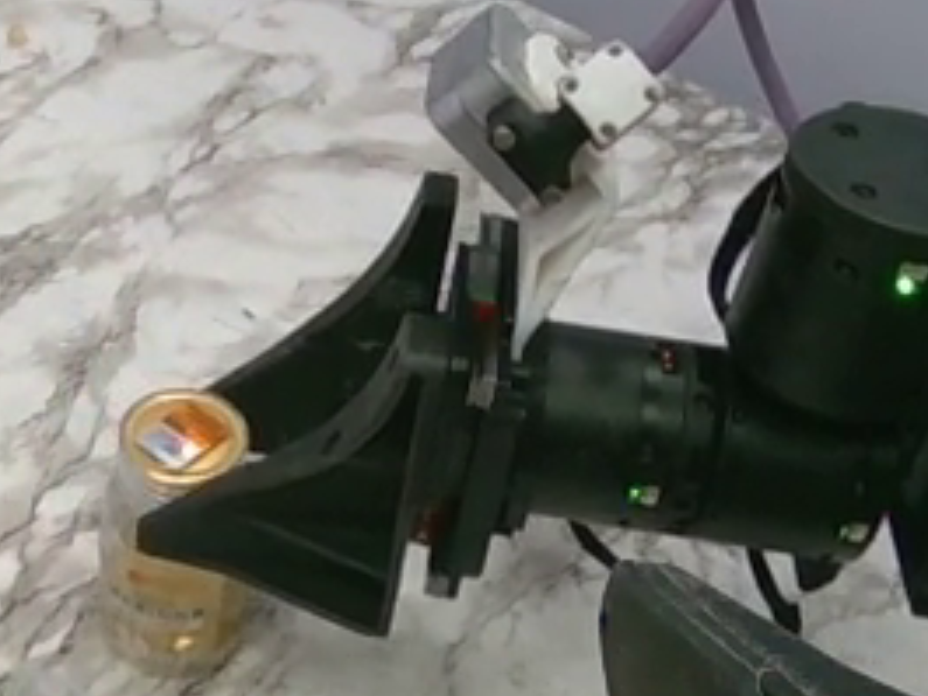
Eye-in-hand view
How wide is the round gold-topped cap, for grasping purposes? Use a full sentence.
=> The real width of the round gold-topped cap is roughly 3.7 centimeters.
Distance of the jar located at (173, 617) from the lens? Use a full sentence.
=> From where the picture was taken, the jar located at (173, 617) is about 43.8 centimeters away.
